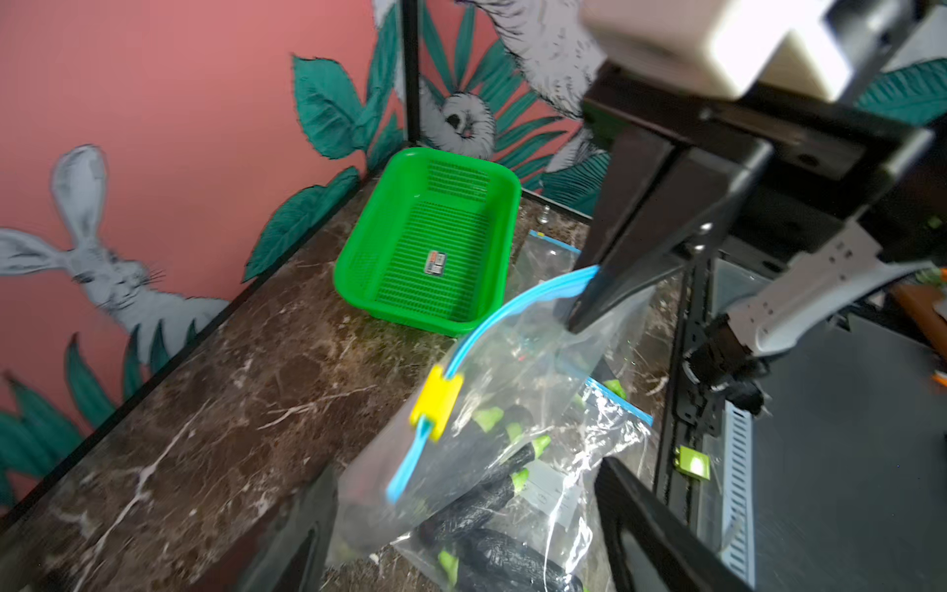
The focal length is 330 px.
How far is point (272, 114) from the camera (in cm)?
54.6
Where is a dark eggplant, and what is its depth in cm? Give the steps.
Pixel: (471, 510)
Opposite edges: (422, 543), (528, 474)
Apparent size = sqrt((528 - 422)^2 + (543 - 474)^2) = 126 px
Physical size ≈ 15.8 cm
Distance from the camera = focal length * physical size / apparent size = 330 * 15.8 / 126 = 41.4 cm
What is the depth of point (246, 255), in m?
0.60
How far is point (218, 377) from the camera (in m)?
0.51
